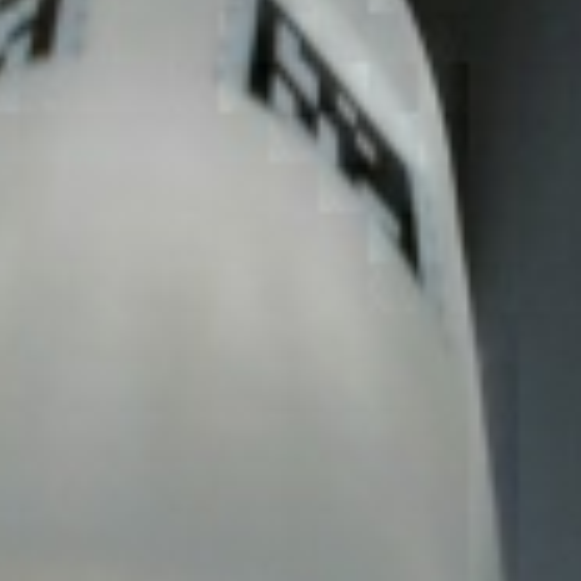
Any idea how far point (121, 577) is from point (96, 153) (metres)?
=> 0.024 metres.
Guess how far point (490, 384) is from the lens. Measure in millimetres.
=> 161 millimetres.
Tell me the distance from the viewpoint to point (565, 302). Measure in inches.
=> 6.1 inches.
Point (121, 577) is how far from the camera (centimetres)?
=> 6.9 centimetres.
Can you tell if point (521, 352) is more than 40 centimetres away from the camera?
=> No.
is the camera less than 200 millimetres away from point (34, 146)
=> Yes.
